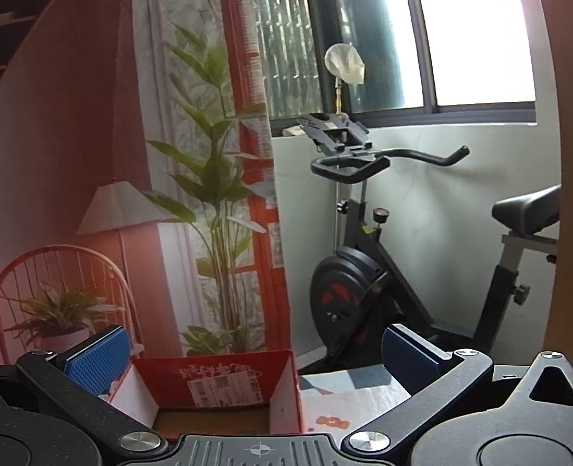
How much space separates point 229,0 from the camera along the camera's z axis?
1036 mm

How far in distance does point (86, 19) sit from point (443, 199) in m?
1.274

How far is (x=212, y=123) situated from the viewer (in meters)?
1.073

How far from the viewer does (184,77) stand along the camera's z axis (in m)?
1.007

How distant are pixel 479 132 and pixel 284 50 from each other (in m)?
1.081

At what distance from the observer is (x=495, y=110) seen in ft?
3.747

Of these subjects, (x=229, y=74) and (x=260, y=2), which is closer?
(x=229, y=74)

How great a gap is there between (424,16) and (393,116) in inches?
18.00

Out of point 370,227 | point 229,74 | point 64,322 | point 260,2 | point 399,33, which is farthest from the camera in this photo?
point 260,2

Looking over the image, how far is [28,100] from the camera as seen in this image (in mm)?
788

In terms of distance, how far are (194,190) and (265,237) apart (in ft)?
0.900

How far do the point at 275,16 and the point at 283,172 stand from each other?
0.833 meters

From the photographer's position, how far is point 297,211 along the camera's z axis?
65.20 inches

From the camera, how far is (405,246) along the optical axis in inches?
59.93

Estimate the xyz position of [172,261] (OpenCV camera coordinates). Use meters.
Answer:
(-0.321, 0.080, 1.071)

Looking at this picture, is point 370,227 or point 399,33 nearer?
point 370,227

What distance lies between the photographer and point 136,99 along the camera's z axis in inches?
37.20

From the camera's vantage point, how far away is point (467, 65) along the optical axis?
4.100 feet

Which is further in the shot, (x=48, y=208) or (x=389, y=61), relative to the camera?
(x=389, y=61)

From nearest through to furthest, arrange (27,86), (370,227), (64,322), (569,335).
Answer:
1. (569,335)
2. (27,86)
3. (64,322)
4. (370,227)

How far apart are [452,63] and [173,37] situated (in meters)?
1.024

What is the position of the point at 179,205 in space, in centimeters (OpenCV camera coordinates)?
(-29.8, -7.7, 105.7)

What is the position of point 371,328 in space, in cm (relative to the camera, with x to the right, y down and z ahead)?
(30.4, 33.6, 133.3)
